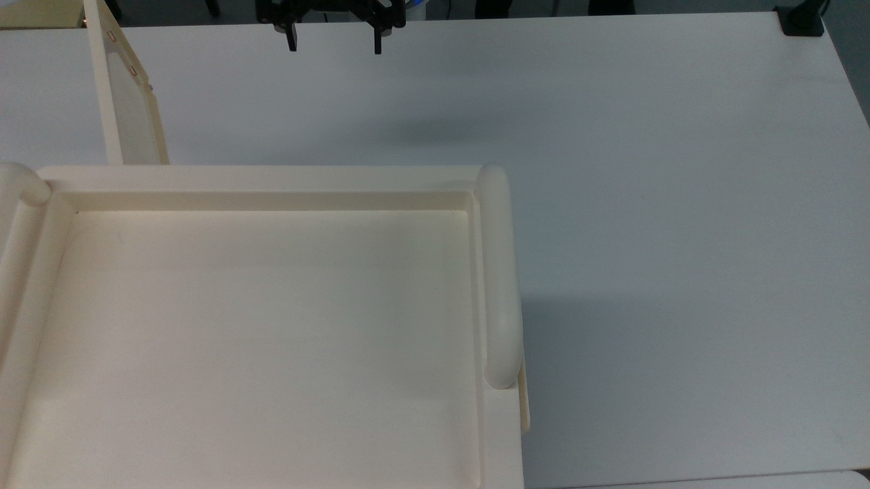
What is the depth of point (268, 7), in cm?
60.9
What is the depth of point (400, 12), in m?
0.620
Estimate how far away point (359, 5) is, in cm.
60.5
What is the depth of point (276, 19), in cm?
63.1
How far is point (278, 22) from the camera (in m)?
0.627
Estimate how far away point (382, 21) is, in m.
0.633
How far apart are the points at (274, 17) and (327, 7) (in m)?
0.061
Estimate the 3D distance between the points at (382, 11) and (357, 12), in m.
0.037
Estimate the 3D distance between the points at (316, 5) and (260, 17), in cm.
6.6
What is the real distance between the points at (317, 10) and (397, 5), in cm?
8.2
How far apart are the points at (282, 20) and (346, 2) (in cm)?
7.7
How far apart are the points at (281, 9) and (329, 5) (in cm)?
5.7
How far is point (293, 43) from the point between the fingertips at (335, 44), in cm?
4.6
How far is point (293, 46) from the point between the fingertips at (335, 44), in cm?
4.7
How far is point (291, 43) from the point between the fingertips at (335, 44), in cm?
4.8
